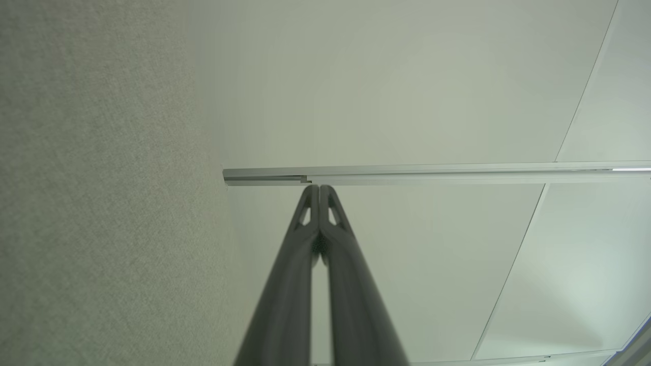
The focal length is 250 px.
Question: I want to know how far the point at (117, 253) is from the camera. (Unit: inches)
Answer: ~7.3 inches.

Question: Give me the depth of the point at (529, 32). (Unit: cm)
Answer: ~52.7 centimetres.

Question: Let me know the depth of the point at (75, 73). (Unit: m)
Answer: ~0.158 metres.

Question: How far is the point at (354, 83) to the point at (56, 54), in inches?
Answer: ~19.9 inches.

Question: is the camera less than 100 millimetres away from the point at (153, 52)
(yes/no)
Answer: No.

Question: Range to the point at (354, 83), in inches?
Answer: ~22.6 inches.

